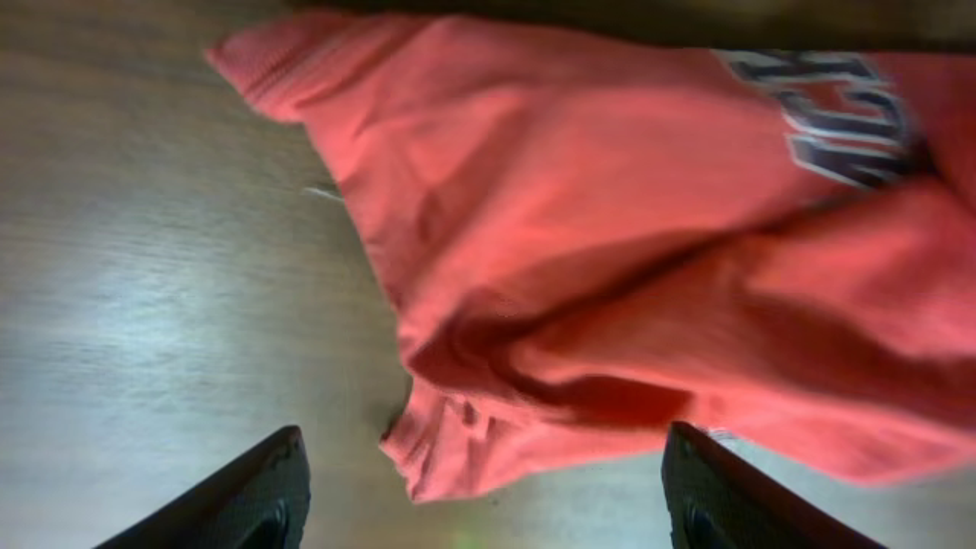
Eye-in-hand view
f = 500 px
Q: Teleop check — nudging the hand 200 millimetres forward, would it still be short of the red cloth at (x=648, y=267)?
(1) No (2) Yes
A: 1
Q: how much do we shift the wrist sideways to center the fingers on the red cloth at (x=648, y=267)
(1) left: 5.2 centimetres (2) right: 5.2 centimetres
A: 2
